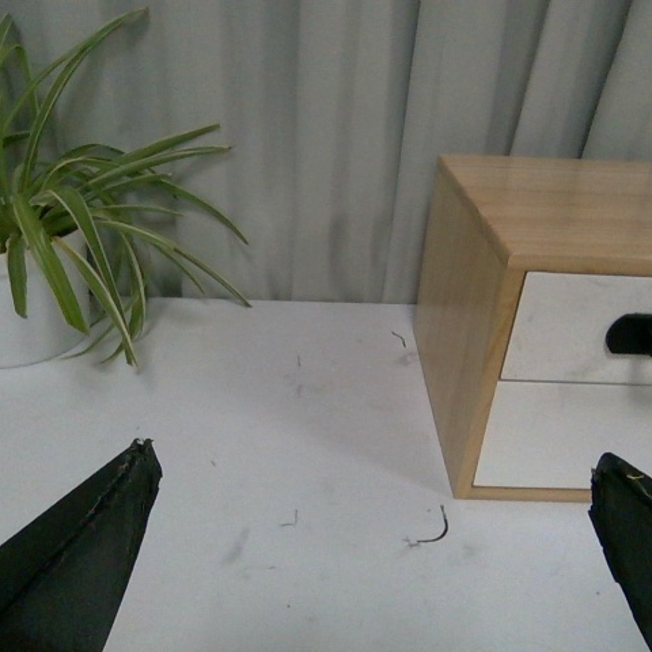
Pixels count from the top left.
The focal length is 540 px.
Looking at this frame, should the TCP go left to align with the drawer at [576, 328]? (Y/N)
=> N
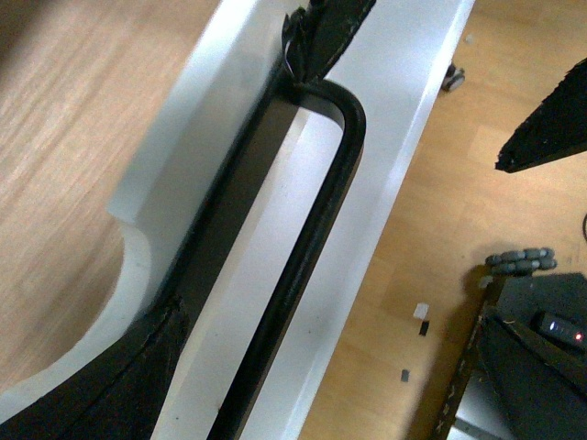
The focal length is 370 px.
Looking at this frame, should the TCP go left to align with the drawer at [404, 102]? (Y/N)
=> N
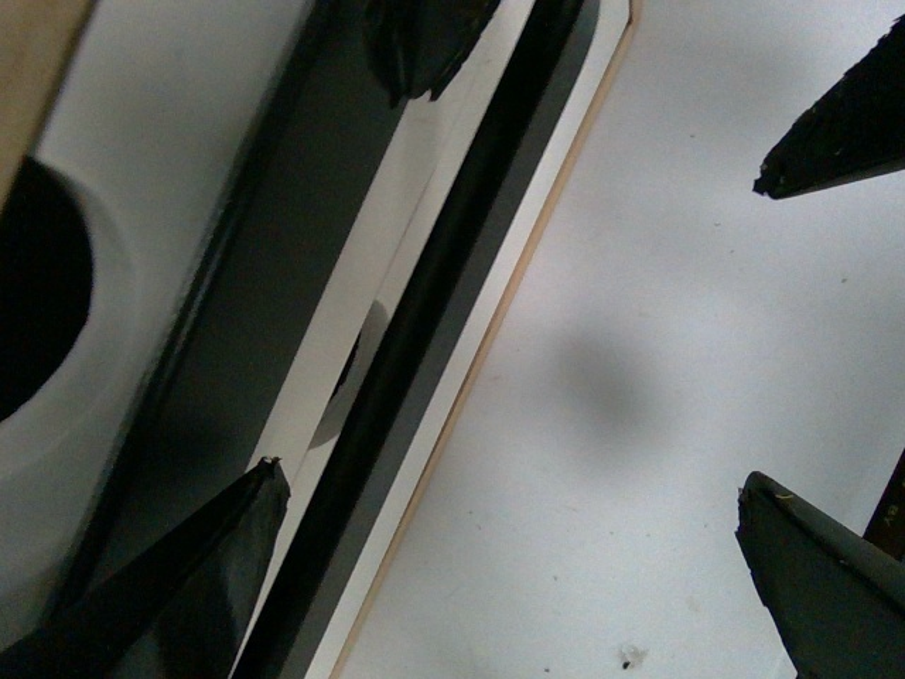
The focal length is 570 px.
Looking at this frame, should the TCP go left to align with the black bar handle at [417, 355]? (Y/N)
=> Y
